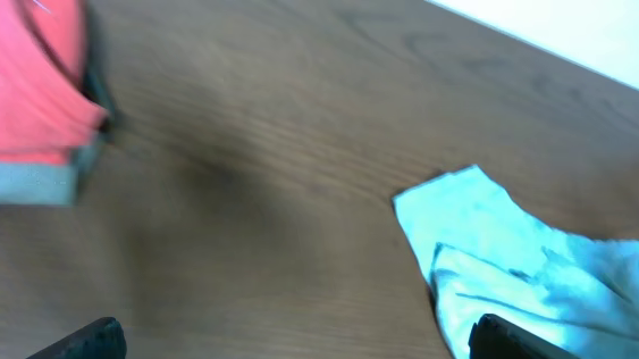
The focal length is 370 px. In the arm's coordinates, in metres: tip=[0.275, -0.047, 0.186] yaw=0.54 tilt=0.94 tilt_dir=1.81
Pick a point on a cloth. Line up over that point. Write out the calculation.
Cloth: pixel (566, 284)
Where the gripper would land: (194, 356)
Offset right in the image ≈ 0.399 m
Offset up in the image ≈ 0.080 m
Image right, in the arm's axes = (cos(yaw), sin(yaw)) = (cos(0.54), sin(0.54)) = (0.858, 0.514)
Image up, in the arm's axes = (-sin(yaw), cos(yaw)) = (-0.514, 0.858)
Move = offset right × image right + offset up × image up = 0.399 × (0.858, 0.514) + 0.080 × (-0.514, 0.858) = (0.301, 0.274) m
New position = tip + move = (0.275, -0.047) + (0.301, 0.274) = (0.576, 0.227) m
Distance to move = √(0.301² + 0.274²) = 0.407 m
Already lined up (within 0.02 m)? 0.407 ≥ 0.02, so no
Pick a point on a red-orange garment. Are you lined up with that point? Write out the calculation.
Red-orange garment: pixel (15, 115)
Where the gripper would land: (194, 356)
Offset right in the image ≈ -0.115 m
Offset up in the image ≈ 0.111 m
Image right, in the arm's axes = (cos(yaw), sin(yaw)) = (cos(0.54), sin(0.54)) = (0.858, 0.514)
Image up, in the arm's axes = (-sin(yaw), cos(yaw)) = (-0.514, 0.858)
Move = offset right × image right + offset up × image up = -0.115 × (0.858, 0.514) + 0.111 × (-0.514, 0.858) = (-0.156, 0.036) m
New position = tip + move = (0.275, -0.047) + (-0.156, 0.036) = (0.119, -0.011) m
Distance to move = √((-0.156)² + 0.036²) = 0.160 m
Lined up (within 0.02 m)? 0.160 ≥ 0.02, so no
